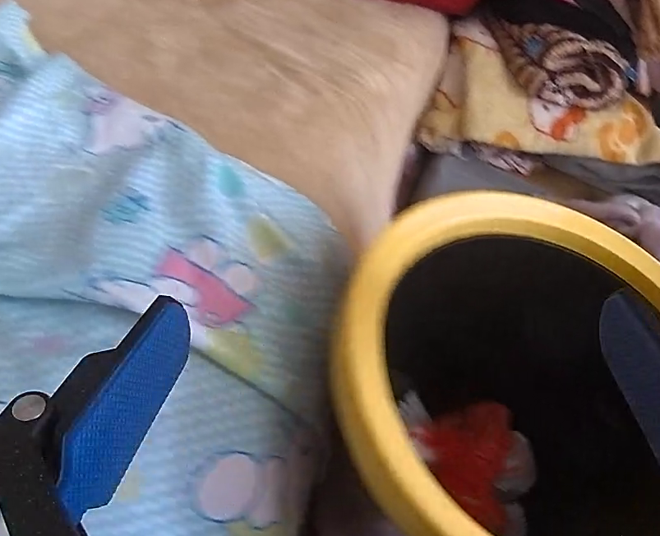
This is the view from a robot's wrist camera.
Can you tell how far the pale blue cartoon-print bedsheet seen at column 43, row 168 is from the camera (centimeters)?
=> The pale blue cartoon-print bedsheet seen at column 43, row 168 sits about 26.1 cm away.
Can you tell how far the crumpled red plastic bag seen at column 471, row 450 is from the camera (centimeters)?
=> The crumpled red plastic bag seen at column 471, row 450 sits about 39.1 cm away.
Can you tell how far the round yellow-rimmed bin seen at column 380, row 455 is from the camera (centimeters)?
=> The round yellow-rimmed bin seen at column 380, row 455 sits about 18.2 cm away.
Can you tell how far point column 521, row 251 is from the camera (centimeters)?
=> Point column 521, row 251 sits about 33.5 cm away.
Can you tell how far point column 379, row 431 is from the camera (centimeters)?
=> Point column 379, row 431 sits about 18.8 cm away.
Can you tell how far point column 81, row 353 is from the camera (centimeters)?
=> Point column 81, row 353 sits about 20.4 cm away.
